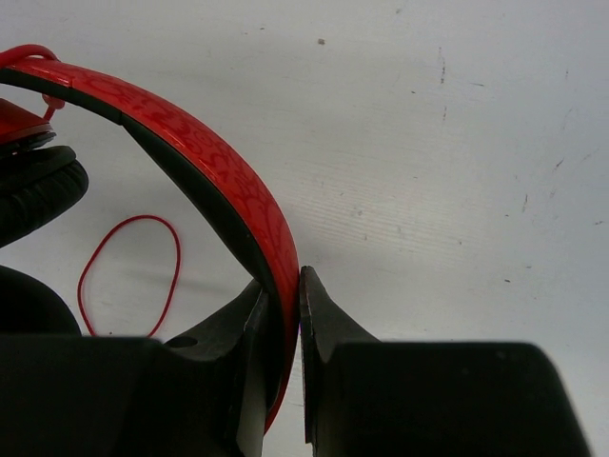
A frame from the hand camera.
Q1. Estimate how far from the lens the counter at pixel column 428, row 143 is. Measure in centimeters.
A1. 32.8

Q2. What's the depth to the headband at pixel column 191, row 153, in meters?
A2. 0.102

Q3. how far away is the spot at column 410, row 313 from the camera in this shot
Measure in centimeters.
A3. 32.7

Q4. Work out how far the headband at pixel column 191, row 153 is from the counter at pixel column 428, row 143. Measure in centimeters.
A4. 27.2

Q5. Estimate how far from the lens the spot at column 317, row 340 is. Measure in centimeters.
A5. 7.9

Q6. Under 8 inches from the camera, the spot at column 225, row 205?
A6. Yes.

